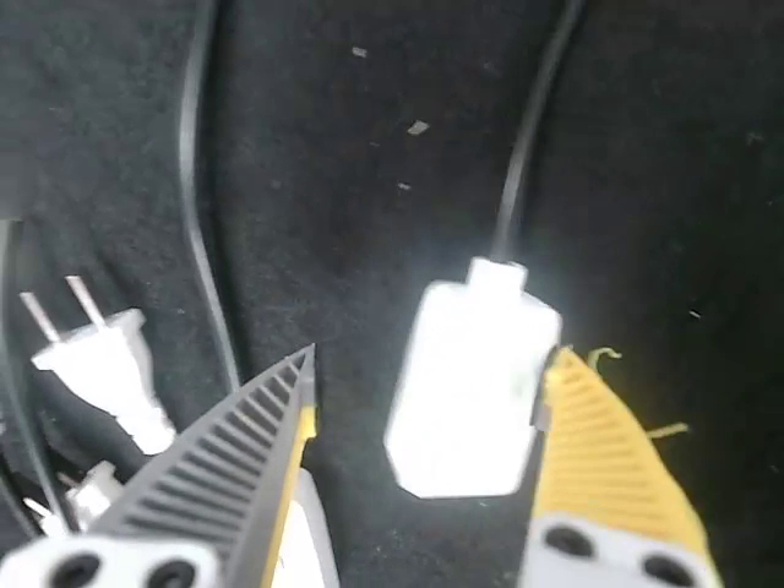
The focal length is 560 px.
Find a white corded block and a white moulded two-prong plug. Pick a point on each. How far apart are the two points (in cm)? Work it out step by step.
White corded block: pixel (458, 440), depth ≈ 12.4 cm
White moulded two-prong plug: pixel (102, 358), depth ≈ 12.5 cm
Offset across the image ≈ 8.2 cm
Depth offset = 12.5 − 12.4 = 0.1 cm
Distance = √(offset across the image² + depth offset²) = √(8.2² + 0.1²) = 8.2 cm
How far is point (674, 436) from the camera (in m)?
0.138
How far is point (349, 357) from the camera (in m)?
0.133
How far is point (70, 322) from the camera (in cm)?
13.3
